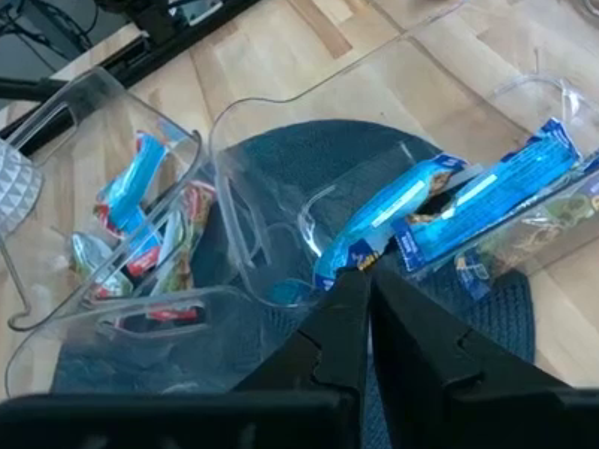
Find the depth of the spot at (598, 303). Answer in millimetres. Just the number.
261
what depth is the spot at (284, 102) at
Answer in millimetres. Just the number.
485
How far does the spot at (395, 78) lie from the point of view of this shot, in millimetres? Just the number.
432
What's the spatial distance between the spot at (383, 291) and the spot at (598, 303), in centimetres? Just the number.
22.9
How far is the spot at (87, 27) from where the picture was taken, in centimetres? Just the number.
173.8
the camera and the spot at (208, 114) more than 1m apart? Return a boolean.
false
